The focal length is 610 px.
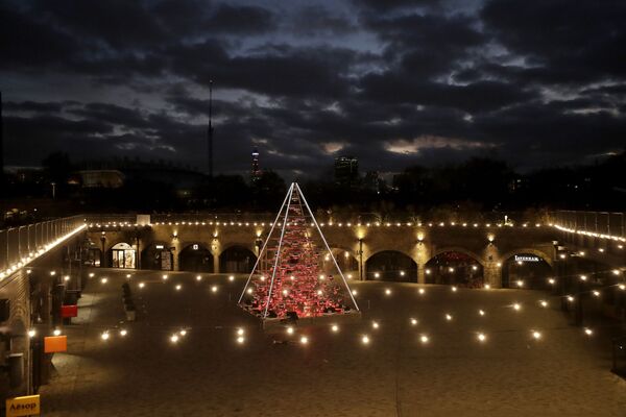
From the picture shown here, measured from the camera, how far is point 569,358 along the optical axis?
12.6 meters

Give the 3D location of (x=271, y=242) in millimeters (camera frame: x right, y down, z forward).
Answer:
(-2057, 1692, 30234)

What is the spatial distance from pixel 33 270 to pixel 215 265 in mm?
18806

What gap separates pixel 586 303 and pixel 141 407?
584 inches

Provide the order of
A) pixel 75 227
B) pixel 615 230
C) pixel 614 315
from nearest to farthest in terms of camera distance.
pixel 615 230, pixel 614 315, pixel 75 227

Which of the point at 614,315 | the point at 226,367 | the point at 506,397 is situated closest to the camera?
the point at 506,397

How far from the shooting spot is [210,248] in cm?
3145

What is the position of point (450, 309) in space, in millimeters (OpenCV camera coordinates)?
(4293, 3150, 18953)

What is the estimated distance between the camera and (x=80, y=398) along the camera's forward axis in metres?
10.3

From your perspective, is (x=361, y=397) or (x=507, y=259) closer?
(x=361, y=397)

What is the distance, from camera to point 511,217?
26.2 m

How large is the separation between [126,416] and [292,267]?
841cm

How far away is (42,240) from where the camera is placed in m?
14.4

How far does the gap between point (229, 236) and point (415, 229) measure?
31.9 feet

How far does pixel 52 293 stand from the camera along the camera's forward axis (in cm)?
1619

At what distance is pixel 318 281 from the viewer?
57.0ft

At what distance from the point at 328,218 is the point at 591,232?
1488 centimetres

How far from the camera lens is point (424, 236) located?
27.0 meters

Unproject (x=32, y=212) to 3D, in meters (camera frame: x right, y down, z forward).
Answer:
(-17.28, 0.23, 37.38)

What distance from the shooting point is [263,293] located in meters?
17.9

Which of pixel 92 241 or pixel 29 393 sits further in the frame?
pixel 92 241

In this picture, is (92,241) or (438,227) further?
(92,241)

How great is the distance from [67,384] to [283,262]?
25.0 feet
